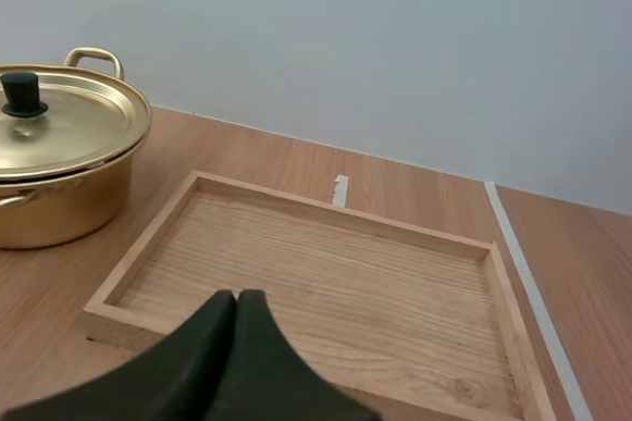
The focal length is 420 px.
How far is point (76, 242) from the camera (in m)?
0.30
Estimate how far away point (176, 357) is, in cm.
7.4
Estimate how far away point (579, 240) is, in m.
0.41
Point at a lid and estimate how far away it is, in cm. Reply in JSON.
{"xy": [12, 122], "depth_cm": 27.9}
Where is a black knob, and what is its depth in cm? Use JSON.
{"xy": [21, 84], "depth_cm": 27.6}
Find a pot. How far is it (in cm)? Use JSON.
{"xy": [38, 141], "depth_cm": 27.2}
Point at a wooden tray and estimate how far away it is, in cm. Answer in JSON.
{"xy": [400, 310], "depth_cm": 28.8}
